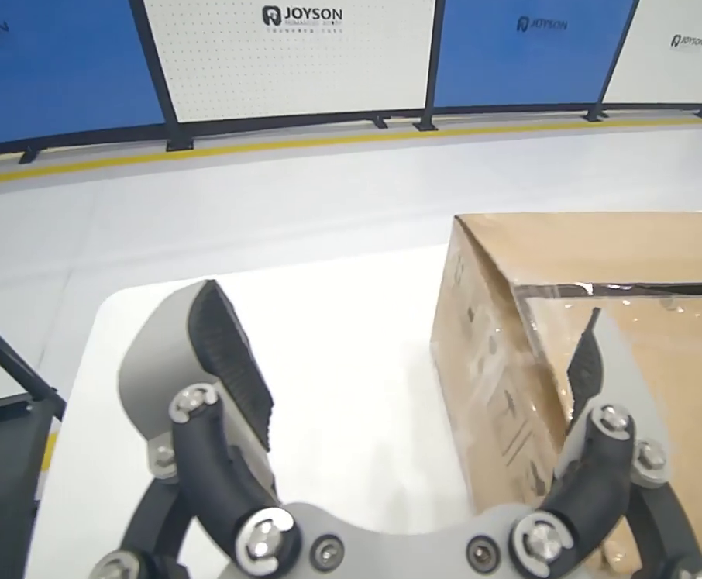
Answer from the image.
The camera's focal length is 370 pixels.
farther from lens, the surface at column 517, row 170 or the box at column 685, row 380 = surface at column 517, row 170
depth of the surface at column 45, row 134 (cm) = 195
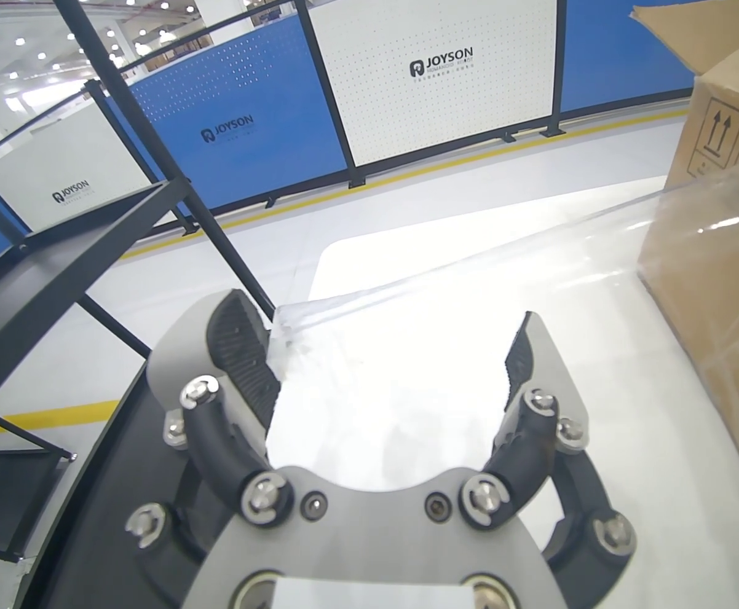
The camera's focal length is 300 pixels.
farther from lens, the surface at column 489, row 27 or the surface at column 182, row 222 = surface at column 182, row 222
depth of the surface at column 211, row 178 (cm) = 216
